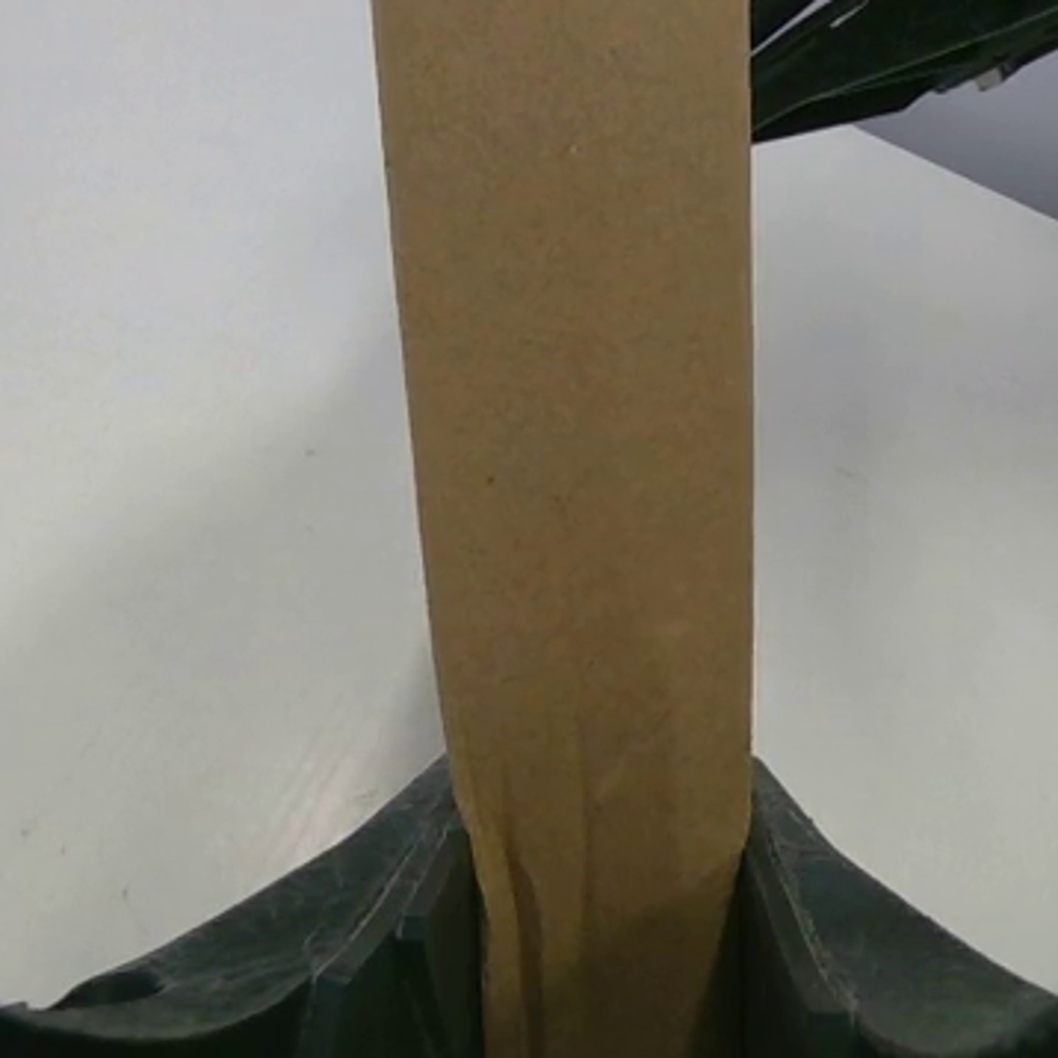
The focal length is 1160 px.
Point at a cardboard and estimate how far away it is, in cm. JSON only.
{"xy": [562, 63], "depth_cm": 9.0}
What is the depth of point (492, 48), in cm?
8.9
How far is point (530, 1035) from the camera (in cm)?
11.6
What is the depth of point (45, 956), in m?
0.239
